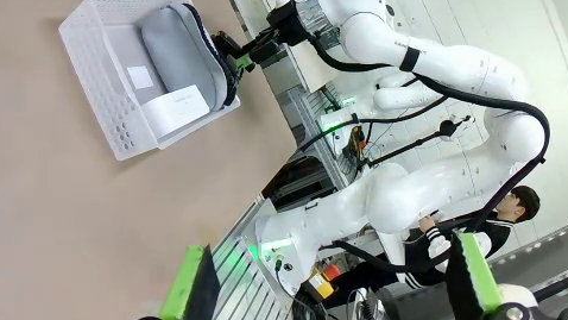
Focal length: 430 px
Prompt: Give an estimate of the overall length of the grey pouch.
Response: I'd put the grey pouch at 0.184 meters.

